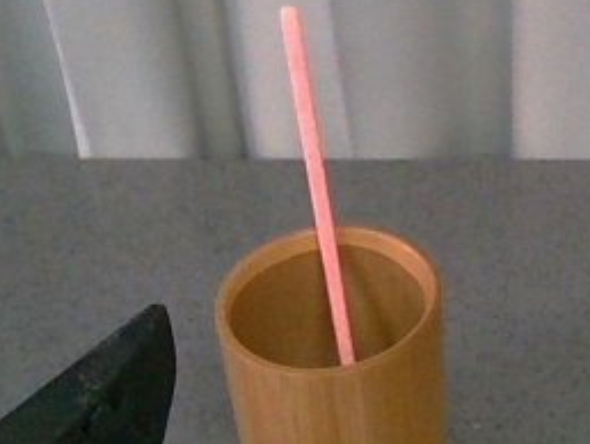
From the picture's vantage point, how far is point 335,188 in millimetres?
624

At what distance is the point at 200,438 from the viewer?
46.1cm

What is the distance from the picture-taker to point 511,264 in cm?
53.7

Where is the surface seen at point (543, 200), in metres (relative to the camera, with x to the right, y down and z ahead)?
(0.163, -0.014, 0.584)

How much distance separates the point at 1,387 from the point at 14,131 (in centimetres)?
30.1

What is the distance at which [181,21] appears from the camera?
64.4 centimetres

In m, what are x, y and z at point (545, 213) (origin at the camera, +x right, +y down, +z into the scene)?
(0.161, -0.005, 0.573)

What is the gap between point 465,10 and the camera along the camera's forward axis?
0.61 metres

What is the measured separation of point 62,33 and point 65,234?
0.438 feet

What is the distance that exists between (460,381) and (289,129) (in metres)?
0.26

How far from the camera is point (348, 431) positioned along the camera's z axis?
0.32 meters

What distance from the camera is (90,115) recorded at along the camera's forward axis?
0.67 m

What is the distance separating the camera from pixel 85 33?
62.7 centimetres

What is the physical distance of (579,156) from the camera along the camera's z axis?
626 mm

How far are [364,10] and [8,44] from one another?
0.949ft

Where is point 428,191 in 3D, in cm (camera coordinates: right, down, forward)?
(9.0, -2.1, 60.9)

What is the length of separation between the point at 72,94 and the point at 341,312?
14.48 inches

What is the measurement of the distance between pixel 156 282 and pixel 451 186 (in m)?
0.20
